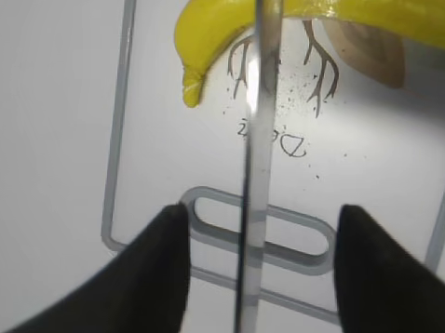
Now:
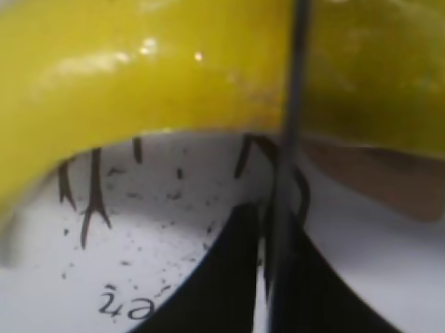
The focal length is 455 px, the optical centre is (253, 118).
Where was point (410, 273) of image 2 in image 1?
[393, 115]
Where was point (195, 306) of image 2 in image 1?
on the gripper
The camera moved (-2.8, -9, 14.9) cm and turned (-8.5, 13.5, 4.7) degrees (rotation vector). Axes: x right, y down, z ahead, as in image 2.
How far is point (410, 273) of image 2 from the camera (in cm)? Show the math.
Match in image 1: (393, 115)
Lens distortion: small
Corrected for the turn = (393, 115) rotated by (8.5, -13.5, -4.7) degrees = (279, 41)
Shift in y = 41 - 273 = -232 px
Pixels from centre = 41 - 118 = -77 px
Depth = (focal length * move down - pixels from centre * move ahead) / shift = (455 * (-9) - (-77) * 14.9) / (-232) = (-4095 - (-1147.3)) / (-232) = -2947.7 / (-232) = 12.7 cm
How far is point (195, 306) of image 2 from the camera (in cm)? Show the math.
Match in image 1: it moves with the camera, so can't triangulate
Depth: about 7.3 cm
